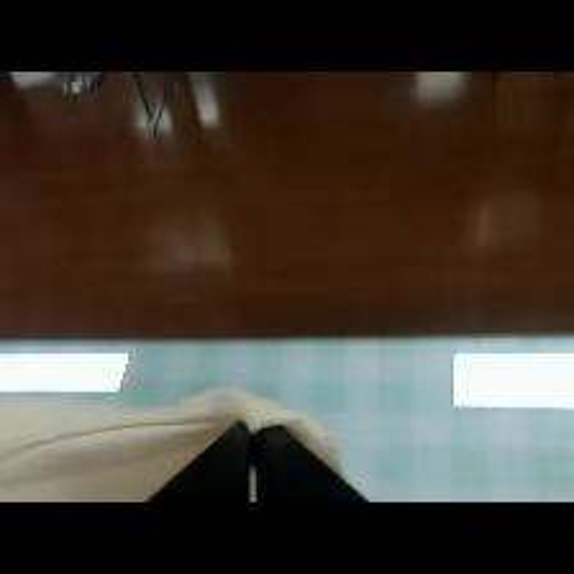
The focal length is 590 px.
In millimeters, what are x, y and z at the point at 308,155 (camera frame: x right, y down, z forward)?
(48, -132, 471)

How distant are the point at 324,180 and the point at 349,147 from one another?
0.04m

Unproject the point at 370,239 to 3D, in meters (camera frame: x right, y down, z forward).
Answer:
(0.083, -0.055, 0.404)

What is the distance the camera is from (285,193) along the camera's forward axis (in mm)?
447

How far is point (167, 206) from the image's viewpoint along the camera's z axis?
46.0 cm

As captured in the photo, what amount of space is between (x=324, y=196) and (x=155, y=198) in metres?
0.13

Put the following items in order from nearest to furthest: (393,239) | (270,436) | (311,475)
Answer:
(311,475) < (270,436) < (393,239)

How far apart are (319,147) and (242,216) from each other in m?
0.09

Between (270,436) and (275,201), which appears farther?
(275,201)

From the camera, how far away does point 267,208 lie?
17.33 inches

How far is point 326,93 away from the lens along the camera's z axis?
51.6cm

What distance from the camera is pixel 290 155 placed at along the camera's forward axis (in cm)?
47.5

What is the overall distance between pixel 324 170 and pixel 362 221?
0.07 m

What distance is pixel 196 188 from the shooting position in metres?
0.47

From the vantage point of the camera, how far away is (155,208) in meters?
0.46

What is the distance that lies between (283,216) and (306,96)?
0.495 ft

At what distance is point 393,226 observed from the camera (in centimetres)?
40.8

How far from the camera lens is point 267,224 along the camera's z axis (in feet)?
1.41

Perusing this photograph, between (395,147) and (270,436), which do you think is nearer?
(270,436)

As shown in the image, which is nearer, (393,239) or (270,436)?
(270,436)

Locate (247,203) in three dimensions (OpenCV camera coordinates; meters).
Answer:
(-0.002, -0.089, 0.448)

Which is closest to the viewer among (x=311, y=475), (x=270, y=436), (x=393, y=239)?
(x=311, y=475)
